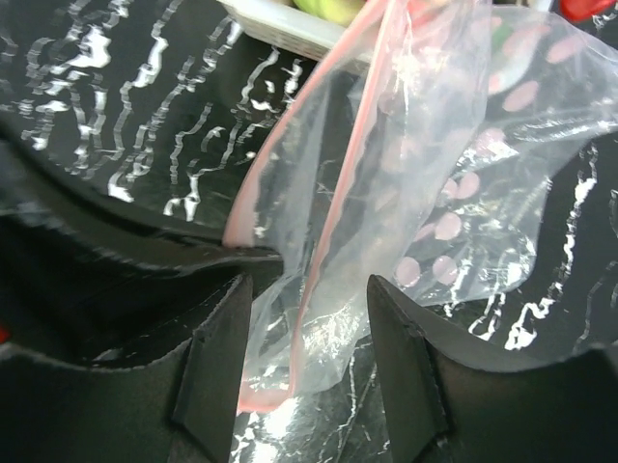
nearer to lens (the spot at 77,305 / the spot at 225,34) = spot at 77,305
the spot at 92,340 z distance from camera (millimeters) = 95
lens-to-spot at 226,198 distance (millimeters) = 342
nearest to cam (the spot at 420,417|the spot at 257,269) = spot at 420,417
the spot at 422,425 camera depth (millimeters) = 79
